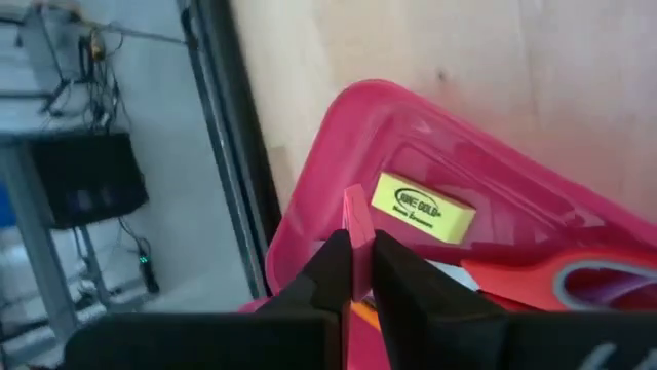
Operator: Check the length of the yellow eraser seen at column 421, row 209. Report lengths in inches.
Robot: 2.0 inches
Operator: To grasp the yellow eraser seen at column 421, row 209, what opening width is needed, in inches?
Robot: 0.8 inches
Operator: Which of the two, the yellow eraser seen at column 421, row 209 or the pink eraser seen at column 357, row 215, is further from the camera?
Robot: The yellow eraser
